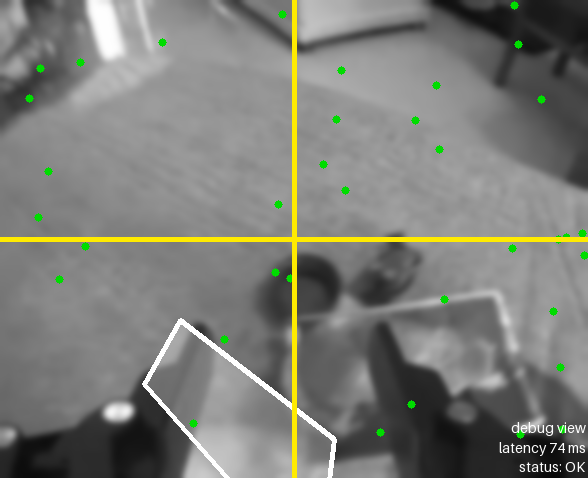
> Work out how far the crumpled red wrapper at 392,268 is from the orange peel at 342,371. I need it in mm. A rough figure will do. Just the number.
59
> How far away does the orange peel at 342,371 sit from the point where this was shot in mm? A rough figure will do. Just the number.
138
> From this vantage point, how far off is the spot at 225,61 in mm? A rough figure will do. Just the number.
1337
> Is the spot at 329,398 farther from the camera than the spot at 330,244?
No.
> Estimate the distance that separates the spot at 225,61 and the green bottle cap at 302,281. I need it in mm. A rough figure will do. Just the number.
1341
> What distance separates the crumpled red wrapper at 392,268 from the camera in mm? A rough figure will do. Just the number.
179
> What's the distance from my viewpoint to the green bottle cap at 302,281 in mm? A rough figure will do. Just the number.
187
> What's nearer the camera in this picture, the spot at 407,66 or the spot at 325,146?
spot at 325,146
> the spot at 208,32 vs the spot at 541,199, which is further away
spot at 208,32
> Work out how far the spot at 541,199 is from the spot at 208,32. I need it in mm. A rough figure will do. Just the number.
1636
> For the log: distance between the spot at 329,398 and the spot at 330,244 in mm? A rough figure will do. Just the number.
88
